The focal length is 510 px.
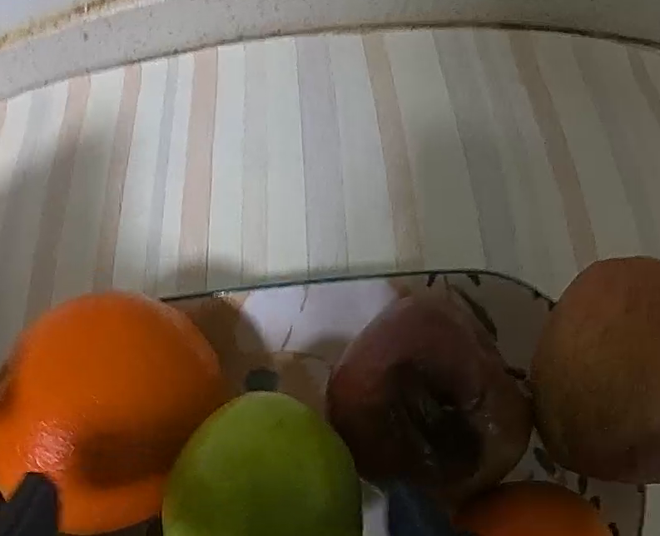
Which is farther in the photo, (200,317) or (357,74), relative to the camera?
(357,74)

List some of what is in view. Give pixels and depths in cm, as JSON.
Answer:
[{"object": "leaf-patterned plate", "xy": [632, 528], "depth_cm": 14.3}, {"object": "green apple", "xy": [262, 508], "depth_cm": 10.4}]

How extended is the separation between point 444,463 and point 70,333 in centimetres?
10.9

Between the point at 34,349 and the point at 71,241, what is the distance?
0.116 m

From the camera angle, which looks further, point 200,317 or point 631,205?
point 631,205

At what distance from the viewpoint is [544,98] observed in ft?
0.805

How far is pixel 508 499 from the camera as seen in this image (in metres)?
0.131

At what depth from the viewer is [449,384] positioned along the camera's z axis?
127 millimetres

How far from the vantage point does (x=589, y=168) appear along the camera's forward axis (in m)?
0.228

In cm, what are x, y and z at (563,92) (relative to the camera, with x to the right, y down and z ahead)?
(12.8, -9.6, 24.7)

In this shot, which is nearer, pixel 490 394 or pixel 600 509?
pixel 490 394

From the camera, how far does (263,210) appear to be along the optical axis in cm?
22.8

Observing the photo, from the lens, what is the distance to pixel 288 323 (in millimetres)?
190

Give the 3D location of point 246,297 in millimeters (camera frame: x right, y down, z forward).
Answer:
(-30, 11, 187)

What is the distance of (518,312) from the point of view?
0.178 m

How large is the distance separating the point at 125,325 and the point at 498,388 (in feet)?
0.347

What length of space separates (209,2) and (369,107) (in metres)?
0.102

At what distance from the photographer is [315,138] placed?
0.241m
